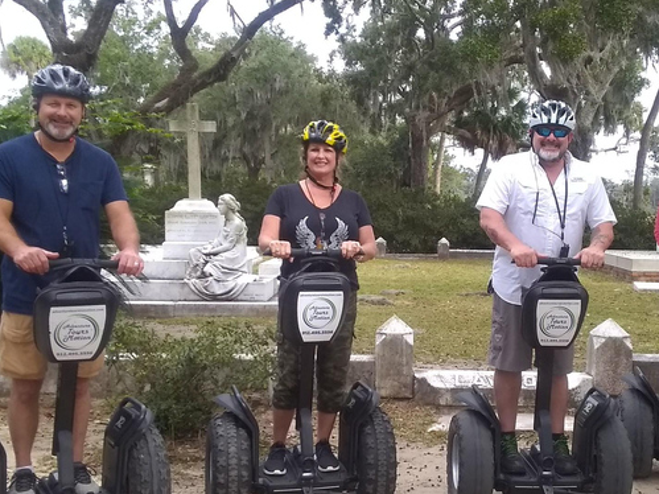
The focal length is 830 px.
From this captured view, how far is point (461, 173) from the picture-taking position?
6894cm

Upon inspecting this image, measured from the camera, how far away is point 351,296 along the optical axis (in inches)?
141

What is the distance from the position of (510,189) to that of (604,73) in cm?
1841

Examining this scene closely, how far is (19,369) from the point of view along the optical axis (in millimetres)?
3303

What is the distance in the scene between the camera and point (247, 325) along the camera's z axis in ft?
17.4

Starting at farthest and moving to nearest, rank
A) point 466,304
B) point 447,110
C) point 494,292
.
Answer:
point 447,110 → point 466,304 → point 494,292

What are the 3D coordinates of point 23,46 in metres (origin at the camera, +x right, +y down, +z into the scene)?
(-11.71, -7.66, 32.61)

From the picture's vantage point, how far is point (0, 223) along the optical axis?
3182 mm

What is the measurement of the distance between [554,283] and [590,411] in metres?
0.64

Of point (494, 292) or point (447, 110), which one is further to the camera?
point (447, 110)

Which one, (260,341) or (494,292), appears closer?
(494,292)

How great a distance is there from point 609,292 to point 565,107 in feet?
28.7

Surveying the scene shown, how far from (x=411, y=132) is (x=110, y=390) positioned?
2354cm

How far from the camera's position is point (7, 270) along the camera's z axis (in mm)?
3304

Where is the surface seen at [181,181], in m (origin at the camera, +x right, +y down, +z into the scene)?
(-5.13, -2.27, 29.15)

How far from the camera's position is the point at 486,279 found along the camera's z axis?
559 inches

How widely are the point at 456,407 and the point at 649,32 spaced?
17.5 metres

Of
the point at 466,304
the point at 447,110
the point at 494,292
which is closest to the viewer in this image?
the point at 494,292

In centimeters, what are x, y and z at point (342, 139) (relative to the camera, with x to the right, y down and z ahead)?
(6, -48, 374)

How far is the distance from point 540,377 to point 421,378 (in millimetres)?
1932

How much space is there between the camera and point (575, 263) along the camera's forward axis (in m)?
3.52

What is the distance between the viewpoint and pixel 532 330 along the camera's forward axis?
3.57m
